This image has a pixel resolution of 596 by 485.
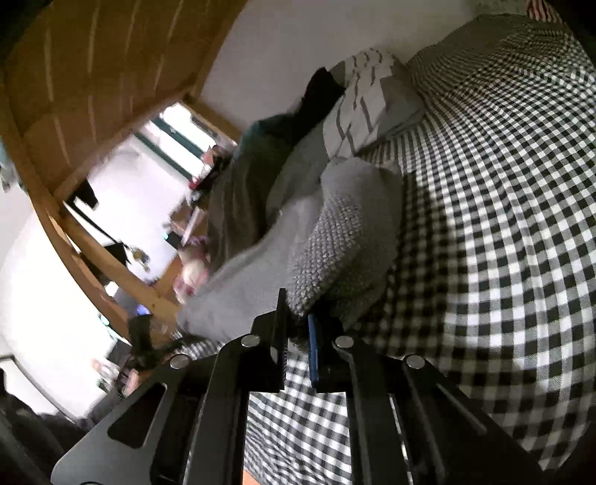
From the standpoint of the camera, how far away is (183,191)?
2.235m

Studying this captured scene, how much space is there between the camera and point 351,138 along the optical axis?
411mm

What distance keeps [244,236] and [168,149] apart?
210.5 cm

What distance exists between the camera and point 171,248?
6.967 feet

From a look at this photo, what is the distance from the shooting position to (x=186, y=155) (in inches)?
79.17

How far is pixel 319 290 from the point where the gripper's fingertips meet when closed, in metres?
0.026

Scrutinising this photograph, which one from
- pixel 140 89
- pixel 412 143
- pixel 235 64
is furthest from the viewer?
pixel 235 64

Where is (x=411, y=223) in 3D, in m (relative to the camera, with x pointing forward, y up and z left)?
(0.212, 0.020, -0.116)

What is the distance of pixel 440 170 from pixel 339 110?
0.283 meters

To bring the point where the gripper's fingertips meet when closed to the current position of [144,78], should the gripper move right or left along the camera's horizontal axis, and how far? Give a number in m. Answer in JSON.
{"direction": "left", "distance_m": 0.744}

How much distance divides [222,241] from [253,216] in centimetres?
13.9

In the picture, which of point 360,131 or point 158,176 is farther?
point 158,176

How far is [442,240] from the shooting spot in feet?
0.537

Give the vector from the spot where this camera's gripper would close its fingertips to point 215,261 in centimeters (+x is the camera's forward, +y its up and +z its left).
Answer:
(55.5, -1.8, 25.1)

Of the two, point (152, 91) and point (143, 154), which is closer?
point (152, 91)

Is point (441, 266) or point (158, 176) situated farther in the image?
point (158, 176)

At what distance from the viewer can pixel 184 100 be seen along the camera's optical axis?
4.058ft

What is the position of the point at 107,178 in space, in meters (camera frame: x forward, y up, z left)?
(1.846, 0.715, 2.083)

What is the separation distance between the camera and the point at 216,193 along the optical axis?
75.4 cm

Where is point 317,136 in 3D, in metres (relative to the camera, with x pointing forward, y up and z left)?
(0.459, 0.231, -0.046)

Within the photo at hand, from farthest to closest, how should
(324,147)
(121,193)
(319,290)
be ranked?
(121,193), (324,147), (319,290)

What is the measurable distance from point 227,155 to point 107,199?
159.4 cm

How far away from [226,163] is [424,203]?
137.0 centimetres

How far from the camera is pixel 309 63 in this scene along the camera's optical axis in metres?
0.880

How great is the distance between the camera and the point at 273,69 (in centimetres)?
97.4

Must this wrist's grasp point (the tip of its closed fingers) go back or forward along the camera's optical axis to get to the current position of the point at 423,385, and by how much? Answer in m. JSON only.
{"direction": "back", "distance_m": 0.077}
